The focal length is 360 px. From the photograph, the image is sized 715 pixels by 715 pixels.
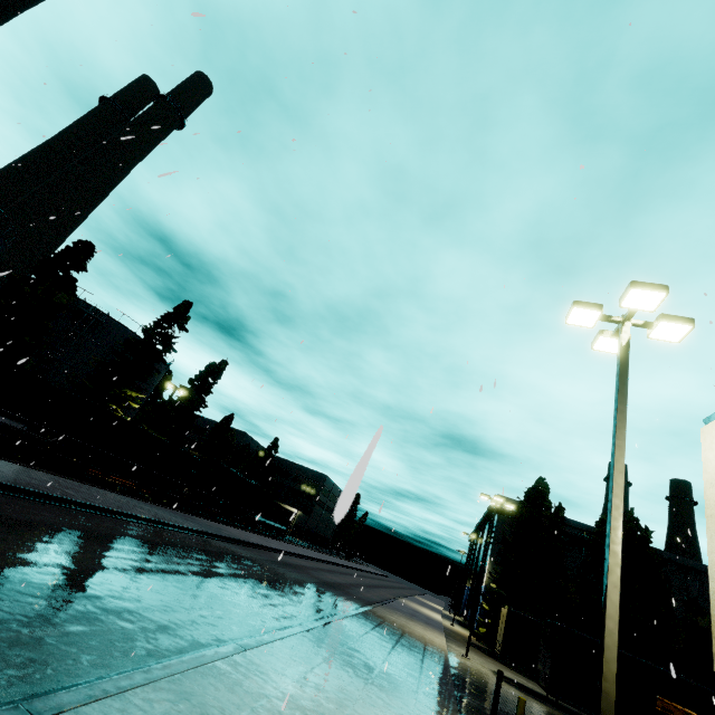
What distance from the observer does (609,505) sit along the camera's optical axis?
22.1 feet

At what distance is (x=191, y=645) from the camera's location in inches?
309

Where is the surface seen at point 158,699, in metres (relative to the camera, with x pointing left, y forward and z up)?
(2.82, 5.05, -4.84)

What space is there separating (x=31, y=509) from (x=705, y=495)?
19257 mm

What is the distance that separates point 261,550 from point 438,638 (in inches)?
628

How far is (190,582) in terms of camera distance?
12.4 m

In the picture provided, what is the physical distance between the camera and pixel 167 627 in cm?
817

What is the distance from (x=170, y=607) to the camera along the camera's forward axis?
30.9 feet

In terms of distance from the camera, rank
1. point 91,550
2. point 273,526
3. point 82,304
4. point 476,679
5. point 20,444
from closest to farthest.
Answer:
point 91,550 < point 476,679 < point 20,444 < point 82,304 < point 273,526

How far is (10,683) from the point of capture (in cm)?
458

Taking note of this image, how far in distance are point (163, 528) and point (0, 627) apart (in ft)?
54.7

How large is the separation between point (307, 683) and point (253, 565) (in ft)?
51.1

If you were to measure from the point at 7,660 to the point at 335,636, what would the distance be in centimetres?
1053

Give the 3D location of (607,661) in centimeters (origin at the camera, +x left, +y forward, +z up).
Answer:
(-388, 556, -473)

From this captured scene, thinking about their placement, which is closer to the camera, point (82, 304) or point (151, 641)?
point (151, 641)

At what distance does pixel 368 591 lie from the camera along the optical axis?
37594mm

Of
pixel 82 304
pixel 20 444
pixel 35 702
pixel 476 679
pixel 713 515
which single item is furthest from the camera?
pixel 82 304

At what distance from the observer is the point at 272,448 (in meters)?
65.9

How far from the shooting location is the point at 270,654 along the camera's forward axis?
8.52m

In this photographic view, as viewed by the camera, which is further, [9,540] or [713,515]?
[9,540]

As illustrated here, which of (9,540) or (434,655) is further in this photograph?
(434,655)

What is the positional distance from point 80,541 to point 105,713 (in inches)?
368

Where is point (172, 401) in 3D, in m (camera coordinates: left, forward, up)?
(23.22, 44.91, -5.54)
